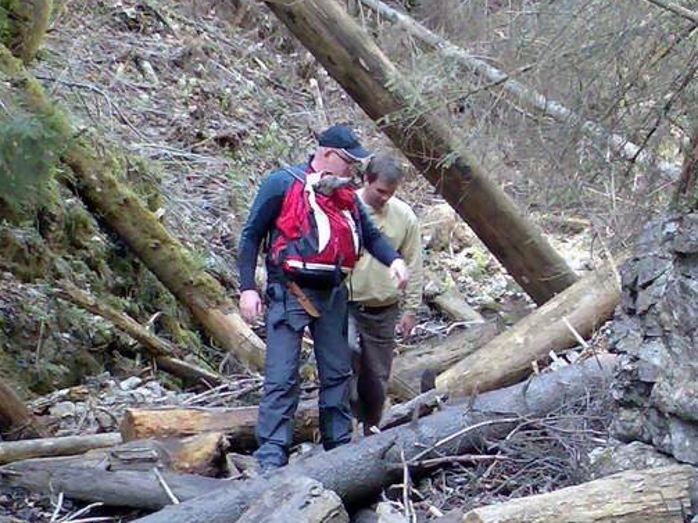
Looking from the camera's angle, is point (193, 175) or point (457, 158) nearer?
point (457, 158)

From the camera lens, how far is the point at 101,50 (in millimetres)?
11707

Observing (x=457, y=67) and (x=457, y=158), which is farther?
(x=457, y=158)

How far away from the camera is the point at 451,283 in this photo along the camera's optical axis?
1094 cm

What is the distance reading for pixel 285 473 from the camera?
219 inches

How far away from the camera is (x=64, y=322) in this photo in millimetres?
7916

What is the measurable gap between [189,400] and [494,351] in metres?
2.30

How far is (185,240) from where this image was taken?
31.5ft

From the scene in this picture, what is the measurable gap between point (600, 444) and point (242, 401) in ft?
9.06

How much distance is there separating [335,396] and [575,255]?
5.69 meters

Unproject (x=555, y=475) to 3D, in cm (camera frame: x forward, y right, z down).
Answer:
(589, 118, 122)

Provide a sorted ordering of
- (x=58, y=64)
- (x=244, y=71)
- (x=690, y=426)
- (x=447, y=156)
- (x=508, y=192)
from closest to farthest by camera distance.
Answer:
(x=690, y=426) → (x=447, y=156) → (x=508, y=192) → (x=58, y=64) → (x=244, y=71)

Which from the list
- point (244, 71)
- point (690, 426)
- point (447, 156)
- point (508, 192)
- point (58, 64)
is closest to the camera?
point (690, 426)

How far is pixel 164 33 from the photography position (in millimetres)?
12681

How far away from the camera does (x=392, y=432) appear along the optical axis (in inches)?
244

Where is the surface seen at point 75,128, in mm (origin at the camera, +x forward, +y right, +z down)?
(9029, -2307, -1116)

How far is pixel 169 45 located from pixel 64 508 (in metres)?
7.72

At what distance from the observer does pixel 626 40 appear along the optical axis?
5.32 metres

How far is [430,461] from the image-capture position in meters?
6.06

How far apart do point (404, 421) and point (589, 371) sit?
4.18 ft

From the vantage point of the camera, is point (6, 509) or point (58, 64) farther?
point (58, 64)

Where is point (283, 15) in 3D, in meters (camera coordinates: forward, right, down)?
(7.75, -0.47, -1.77)

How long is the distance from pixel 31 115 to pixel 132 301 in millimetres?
1670
